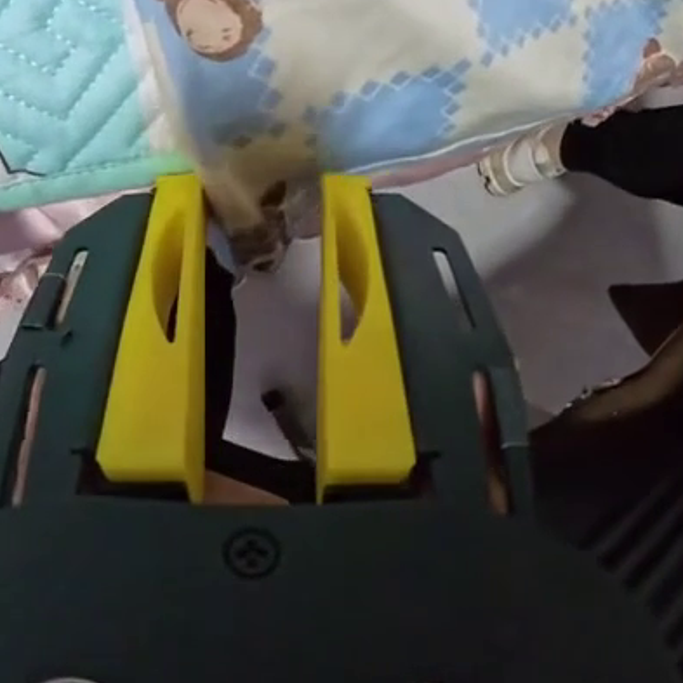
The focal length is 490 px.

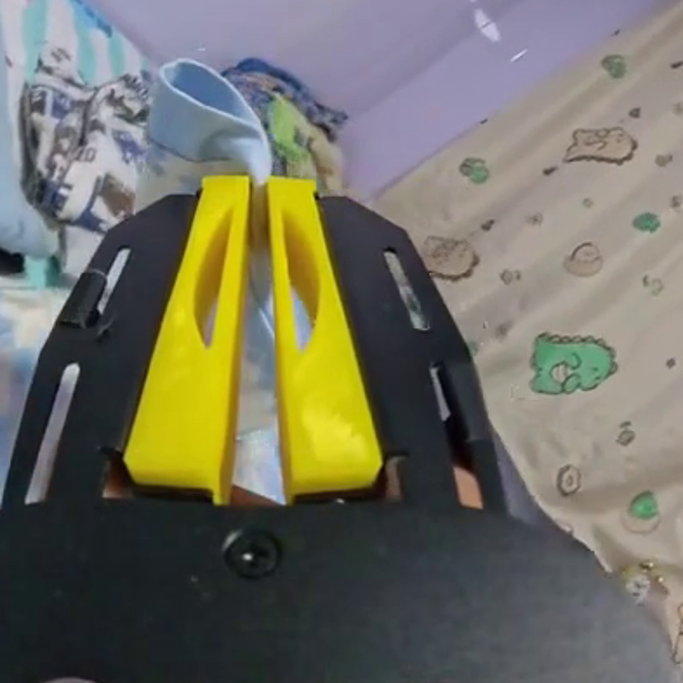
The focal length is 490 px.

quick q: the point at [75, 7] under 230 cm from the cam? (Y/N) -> Y
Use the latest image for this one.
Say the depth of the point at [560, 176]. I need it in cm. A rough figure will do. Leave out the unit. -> 177
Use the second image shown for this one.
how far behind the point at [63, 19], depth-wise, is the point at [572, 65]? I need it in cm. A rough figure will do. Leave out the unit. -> 88
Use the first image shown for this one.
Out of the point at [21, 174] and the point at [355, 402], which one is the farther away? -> point at [21, 174]
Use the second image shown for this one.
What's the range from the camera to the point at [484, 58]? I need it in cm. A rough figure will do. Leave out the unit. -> 207
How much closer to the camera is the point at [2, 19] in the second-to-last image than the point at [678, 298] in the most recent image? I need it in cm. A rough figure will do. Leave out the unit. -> 145
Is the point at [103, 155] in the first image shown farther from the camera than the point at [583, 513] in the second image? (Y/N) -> N
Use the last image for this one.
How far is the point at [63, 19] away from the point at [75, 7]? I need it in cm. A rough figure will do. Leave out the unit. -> 18
